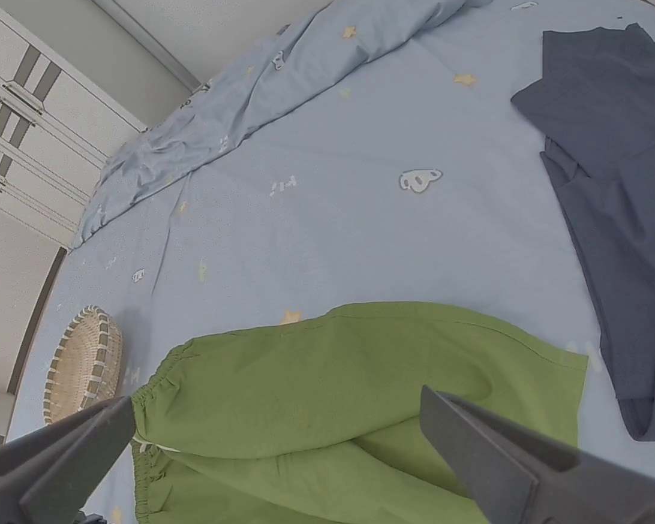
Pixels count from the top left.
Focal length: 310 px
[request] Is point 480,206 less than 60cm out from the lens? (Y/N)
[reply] Y.
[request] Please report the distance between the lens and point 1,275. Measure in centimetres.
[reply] Point 1,275 sits about 213cm away.
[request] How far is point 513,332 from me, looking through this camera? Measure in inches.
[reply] Estimated at 9in.
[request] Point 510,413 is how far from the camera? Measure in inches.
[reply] Its depth is about 8in.
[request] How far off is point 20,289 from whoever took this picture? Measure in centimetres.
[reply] Roughly 232cm.
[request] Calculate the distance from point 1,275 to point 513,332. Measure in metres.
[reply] They're about 3.96m apart.
